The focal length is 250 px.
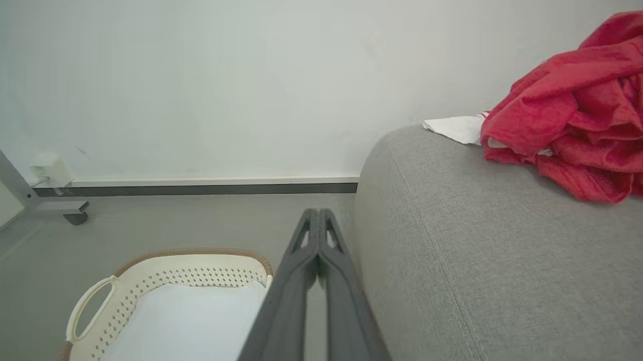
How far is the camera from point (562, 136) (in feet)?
0.781

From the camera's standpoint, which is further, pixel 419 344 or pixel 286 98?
pixel 286 98

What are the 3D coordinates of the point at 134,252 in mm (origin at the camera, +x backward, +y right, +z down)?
(-671, -523, 151)

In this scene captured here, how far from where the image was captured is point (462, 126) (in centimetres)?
38.1

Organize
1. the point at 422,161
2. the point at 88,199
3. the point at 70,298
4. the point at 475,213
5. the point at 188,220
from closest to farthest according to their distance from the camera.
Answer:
the point at 475,213 < the point at 422,161 < the point at 70,298 < the point at 188,220 < the point at 88,199

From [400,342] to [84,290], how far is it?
0.755 m

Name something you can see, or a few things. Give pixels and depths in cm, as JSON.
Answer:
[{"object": "seat", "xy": [477, 260], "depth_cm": 21.8}]

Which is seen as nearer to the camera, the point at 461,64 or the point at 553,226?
the point at 553,226

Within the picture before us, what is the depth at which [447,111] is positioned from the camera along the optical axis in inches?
26.22

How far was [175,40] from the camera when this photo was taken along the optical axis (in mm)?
577

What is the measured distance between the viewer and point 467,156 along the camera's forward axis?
0.324 metres

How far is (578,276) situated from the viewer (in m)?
0.181

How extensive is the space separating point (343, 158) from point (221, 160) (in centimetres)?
38.8

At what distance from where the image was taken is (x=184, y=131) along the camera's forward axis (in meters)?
0.724

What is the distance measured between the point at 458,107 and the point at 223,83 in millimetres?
631

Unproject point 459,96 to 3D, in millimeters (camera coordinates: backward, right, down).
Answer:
(-640, 365, -273)

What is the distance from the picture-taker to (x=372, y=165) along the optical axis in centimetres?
44.1

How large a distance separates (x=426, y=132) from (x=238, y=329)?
0.484 metres
